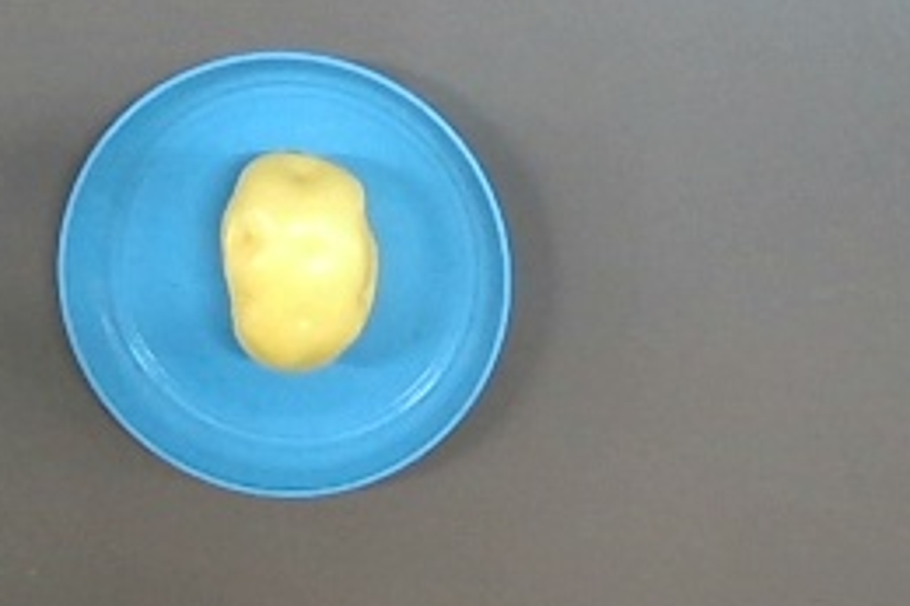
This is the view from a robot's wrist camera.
- For a 30 cm opening, is the plate narrow enough? (Y/N)
- Y
- How far is the plate near (257, 429) to the yellow potato near (295, 232)?
- 11.3 cm
- Width of the yellow potato please.
- 6.2 cm
